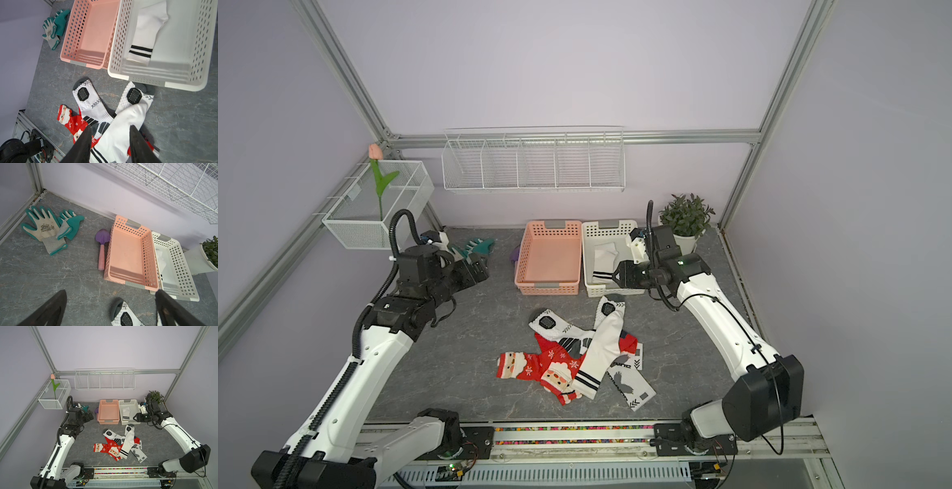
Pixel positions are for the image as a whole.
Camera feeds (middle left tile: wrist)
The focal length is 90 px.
Distance from the fingertips to the grey-toed sock @ column 124, row 316: 11.6 in.
The forward offset of the purple trowel @ column 102, row 242 from the gripper's fingertips along the gripper's axis is 12.4 in.
Lining my fingers up with the purple trowel @ column 102, row 242 takes a sideways move of 1.1 in left.
